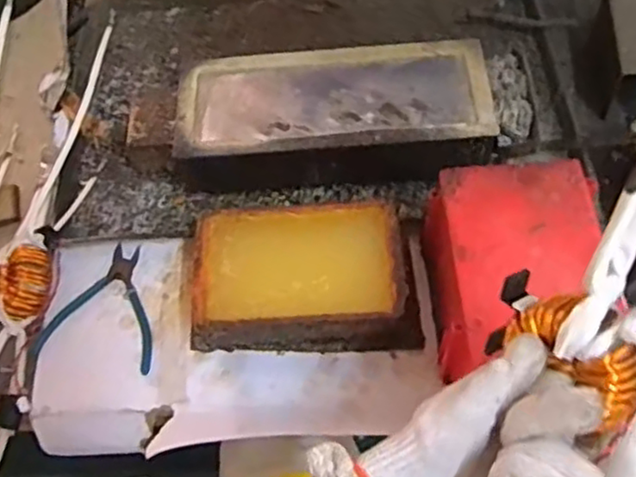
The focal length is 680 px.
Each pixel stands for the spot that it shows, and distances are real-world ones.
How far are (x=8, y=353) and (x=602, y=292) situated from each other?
59.6 centimetres

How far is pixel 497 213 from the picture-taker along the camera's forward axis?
24.71 inches

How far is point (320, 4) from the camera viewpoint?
37.69 inches

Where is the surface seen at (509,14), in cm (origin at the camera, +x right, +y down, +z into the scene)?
(25.1, -29.4, 89.5)

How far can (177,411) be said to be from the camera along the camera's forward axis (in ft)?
2.162

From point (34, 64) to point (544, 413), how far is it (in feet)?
2.605

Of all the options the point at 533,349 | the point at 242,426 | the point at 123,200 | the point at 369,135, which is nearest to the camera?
the point at 533,349

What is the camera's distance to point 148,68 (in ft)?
3.007

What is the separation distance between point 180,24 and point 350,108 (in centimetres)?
35.7

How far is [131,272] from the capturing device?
752 millimetres

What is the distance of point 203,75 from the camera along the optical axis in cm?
78.2

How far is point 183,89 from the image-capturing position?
77.5 centimetres

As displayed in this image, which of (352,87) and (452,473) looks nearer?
(452,473)

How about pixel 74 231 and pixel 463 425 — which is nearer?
pixel 463 425

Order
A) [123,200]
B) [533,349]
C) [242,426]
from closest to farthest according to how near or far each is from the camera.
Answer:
1. [533,349]
2. [242,426]
3. [123,200]

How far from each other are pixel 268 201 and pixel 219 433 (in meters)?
0.279

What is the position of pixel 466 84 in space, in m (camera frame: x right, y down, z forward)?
(0.163, -0.168, 0.747)

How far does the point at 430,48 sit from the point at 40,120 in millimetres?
497

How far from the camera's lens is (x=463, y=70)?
0.760m

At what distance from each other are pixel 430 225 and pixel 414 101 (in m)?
0.158

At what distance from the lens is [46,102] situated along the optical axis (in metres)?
0.856

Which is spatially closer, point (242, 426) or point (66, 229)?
point (242, 426)

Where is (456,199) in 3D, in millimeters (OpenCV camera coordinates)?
(129, -37, 637)
